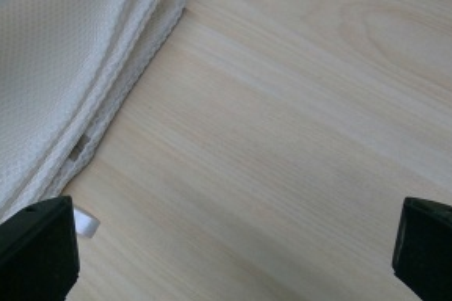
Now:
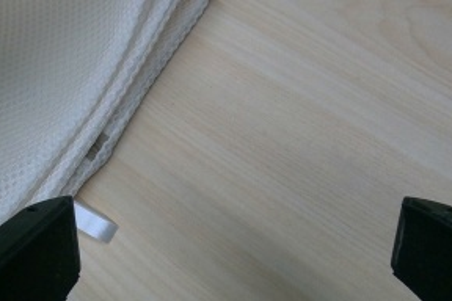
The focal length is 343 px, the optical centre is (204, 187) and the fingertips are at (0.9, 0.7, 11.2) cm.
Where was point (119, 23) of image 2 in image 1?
[97, 33]
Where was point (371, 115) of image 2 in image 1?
[332, 110]
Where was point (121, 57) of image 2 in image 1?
[99, 64]
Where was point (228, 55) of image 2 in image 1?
[200, 61]
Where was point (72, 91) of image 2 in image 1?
[56, 97]
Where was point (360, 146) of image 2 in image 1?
[323, 140]
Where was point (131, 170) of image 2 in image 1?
[111, 169]
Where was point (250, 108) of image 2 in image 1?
[221, 109]
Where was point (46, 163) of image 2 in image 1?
[31, 164]
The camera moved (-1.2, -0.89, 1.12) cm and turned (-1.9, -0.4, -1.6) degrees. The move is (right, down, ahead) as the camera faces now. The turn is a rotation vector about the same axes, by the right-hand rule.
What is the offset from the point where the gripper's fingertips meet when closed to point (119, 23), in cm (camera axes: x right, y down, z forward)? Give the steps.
Same point in image 1: (97, 33)
Lens distortion: small, but the parallax is too slight for a reliable depth
Depth by eye ≈ 19.4 cm
Right of the camera ≈ -4.9 cm
Down from the camera ≈ -9.4 cm
From the fingertips = (right, down, depth) − fingertips = (-4.9, -9.4, 19.4) − (0.9, 0.7, 11.2) = (-5.8, -10.1, 8.2) cm
Is that point where the fingertips would close? no
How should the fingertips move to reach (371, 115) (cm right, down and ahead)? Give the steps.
Same point in image 1: (332, 110)
Lens distortion: small
Without the rotation = (332, 110) rotated by (1.9, 0.4, 1.6) degrees = (338, 101)
Disparity in x = 338 − 371 = -33 px
Pixels from centre = 338 − 204 = 134 px
Depth = (focal length × move right − pixels from centre × move ahead) ÷ disparity = (343 × (-1.2) − 134 × 1.12) ÷ (-33) = (-411.6 − 150.08) ÷ (-33) = -561.68 ÷ (-33) = 17.0 cm
Right of the camera = (x − centre x) × depth ÷ focal length = (371 − 204) × 17.0 ÷ 343 = 8.3 cm
Down from the camera = (y − centre y) × depth ÷ focal length = (115 − 187) × 17.0 ÷ 343 = -3.6 cm
From the fingertips = (right, down, depth) − fingertips = (8.3, -3.6, 17.0) − (0.9, 0.7, 11.2) = (7.4, -4.3, 5.8) cm
Is that point where the fingertips would close? no
